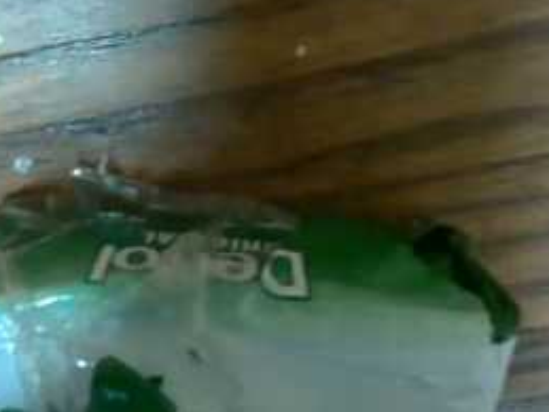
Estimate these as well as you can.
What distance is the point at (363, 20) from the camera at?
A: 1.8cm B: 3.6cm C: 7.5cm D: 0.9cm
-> C
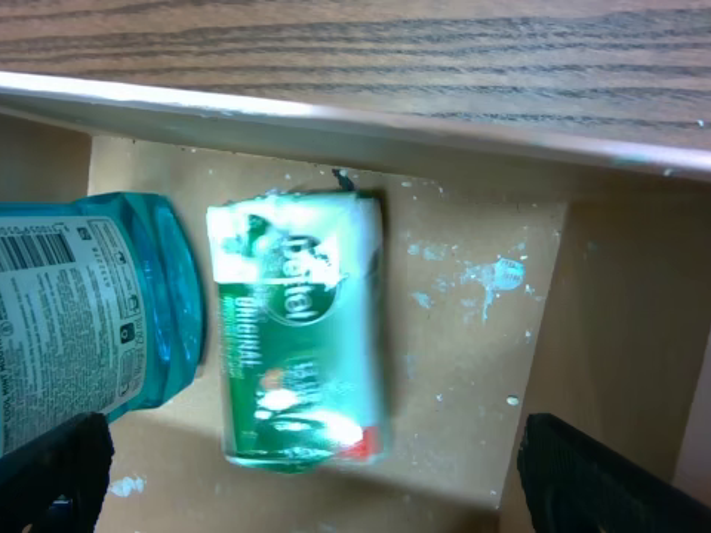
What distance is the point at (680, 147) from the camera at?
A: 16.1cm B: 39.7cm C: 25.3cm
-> A
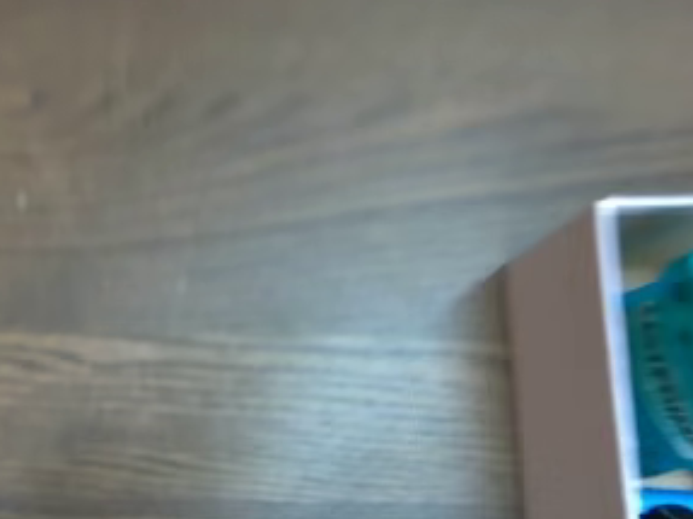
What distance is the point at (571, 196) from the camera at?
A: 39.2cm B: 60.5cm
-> A
